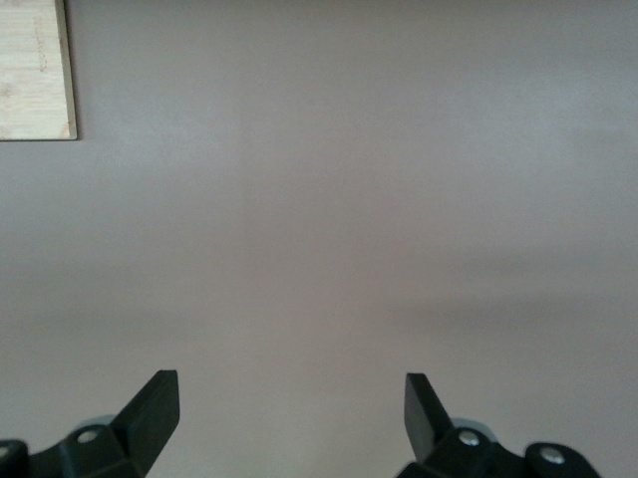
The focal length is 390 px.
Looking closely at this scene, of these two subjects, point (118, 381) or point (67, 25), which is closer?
point (67, 25)

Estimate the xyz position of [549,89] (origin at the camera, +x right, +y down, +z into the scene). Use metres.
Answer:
(0.314, -0.208, 0.525)

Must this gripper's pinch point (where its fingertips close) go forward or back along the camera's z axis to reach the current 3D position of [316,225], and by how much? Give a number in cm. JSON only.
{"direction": "forward", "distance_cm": 39.9}

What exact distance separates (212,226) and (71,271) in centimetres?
23.2

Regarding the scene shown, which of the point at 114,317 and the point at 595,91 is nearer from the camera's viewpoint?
the point at 595,91

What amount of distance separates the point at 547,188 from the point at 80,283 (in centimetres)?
70.7

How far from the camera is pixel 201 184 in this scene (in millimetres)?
556

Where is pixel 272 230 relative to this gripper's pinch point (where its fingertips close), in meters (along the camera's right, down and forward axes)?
(-0.061, -0.074, 0.401)

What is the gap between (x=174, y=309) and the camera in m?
0.59

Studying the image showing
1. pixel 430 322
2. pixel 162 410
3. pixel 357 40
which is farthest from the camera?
pixel 430 322

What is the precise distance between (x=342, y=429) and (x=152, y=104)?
0.57 metres

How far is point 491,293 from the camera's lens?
574 millimetres

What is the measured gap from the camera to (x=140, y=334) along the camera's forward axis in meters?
0.60

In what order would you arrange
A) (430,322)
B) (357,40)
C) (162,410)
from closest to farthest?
(162,410) < (357,40) < (430,322)

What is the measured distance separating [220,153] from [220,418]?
0.42 meters

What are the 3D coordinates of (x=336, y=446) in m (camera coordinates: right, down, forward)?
(0.024, 0.334, 0.620)

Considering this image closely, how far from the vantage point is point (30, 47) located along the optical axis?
0.52 meters

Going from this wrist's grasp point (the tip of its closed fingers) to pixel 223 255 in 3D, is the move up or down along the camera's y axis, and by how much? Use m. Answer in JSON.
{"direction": "up", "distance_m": 0.038}

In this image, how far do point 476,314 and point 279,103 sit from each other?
1.385ft

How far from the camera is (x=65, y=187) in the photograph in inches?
22.08

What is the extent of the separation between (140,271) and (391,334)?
0.39 metres

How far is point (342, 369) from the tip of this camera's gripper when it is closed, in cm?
45.9

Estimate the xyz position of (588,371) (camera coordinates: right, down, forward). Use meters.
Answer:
(0.413, 0.204, 0.591)

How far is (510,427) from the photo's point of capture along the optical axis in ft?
2.00

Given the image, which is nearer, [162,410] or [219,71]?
[162,410]

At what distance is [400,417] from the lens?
610 mm

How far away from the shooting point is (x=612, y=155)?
1.766ft
